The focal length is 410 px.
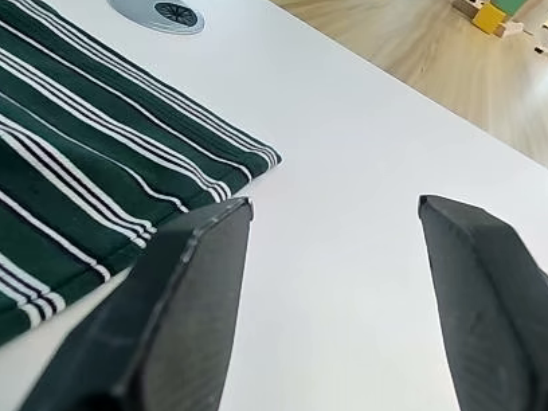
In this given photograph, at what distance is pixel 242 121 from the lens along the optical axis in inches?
9.01

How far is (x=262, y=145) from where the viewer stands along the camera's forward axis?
220mm

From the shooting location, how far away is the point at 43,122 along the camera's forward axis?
6.98 inches

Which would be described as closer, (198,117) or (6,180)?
(6,180)

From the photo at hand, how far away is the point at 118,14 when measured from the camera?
0.26 metres

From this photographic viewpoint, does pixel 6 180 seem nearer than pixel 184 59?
Yes

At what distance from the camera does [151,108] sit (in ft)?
0.69

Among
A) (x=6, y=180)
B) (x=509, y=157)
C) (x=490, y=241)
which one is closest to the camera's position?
(x=490, y=241)

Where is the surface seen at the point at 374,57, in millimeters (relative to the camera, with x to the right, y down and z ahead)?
(105, -156, 418)

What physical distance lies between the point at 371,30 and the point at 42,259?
1.435 feet

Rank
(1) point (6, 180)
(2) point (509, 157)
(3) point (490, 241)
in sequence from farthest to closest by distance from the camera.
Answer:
(2) point (509, 157)
(1) point (6, 180)
(3) point (490, 241)

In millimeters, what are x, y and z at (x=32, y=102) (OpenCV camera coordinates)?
(-100, -43, 185)

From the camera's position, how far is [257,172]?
0.20 m

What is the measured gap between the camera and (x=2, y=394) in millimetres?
114

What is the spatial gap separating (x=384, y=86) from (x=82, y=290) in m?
0.29

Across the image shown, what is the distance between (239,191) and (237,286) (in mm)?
102

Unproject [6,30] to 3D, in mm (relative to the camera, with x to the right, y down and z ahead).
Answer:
(-128, -84, 212)

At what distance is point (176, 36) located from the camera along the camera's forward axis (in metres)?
0.27

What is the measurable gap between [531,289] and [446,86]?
446mm

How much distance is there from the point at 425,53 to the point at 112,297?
520mm

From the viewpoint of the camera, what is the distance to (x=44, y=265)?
137 mm

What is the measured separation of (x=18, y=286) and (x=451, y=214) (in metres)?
0.12

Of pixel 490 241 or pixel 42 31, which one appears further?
pixel 42 31
